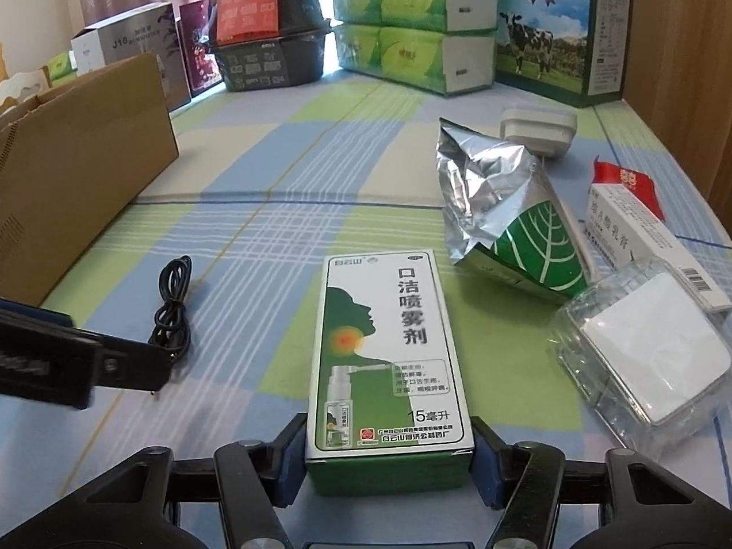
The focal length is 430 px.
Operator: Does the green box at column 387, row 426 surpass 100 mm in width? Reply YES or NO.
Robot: NO
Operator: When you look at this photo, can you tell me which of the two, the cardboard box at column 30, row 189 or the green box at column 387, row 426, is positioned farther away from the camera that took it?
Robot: The cardboard box, it's more distant.
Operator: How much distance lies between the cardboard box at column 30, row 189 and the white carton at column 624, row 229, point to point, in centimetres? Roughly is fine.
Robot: Somewhere around 40 cm.
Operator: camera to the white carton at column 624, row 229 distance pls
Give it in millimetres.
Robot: It's about 221 mm away.
